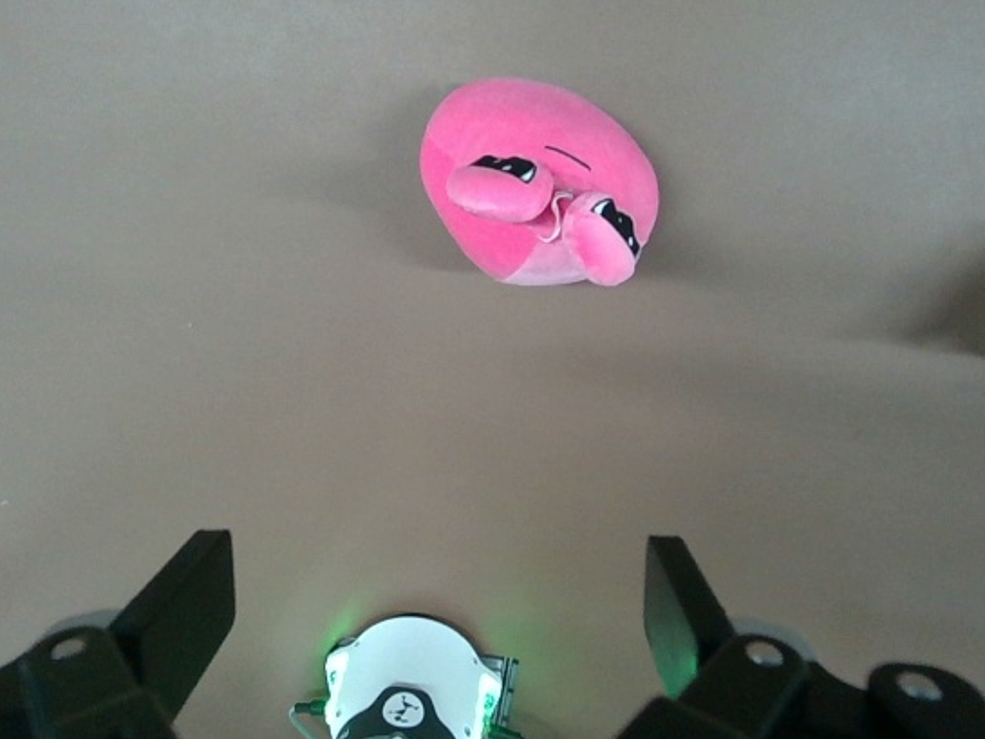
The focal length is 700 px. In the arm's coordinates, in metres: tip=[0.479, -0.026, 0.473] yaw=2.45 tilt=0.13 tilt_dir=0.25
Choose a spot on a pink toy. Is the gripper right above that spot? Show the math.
Pink toy: pixel (544, 190)
Going straight down, the gripper lands at: (513, 282)
Error right in the picture ≈ 0.026 m
Error up in the picture ≈ 0.084 m
Picture right, in the arm's axes = (cos(yaw), sin(yaw)) = (cos(2.45), sin(2.45)) = (-0.770, 0.638)
Picture up, in the arm's axes = (-sin(yaw), cos(yaw)) = (-0.638, -0.770)
Move = error right · picture right + error up · picture up = 0.026 · (-0.770, 0.638) + 0.084 · (-0.638, -0.770) = (-0.074, -0.048) m
Goal = tip + move = (0.479, -0.026) + (-0.074, -0.048) = (0.405, -0.074) m
Length of the move = √((-0.074)² + (-0.048)²) = 0.088 m
Lined up (within 0.02 m)? 0.088 ≥ 0.02, so no
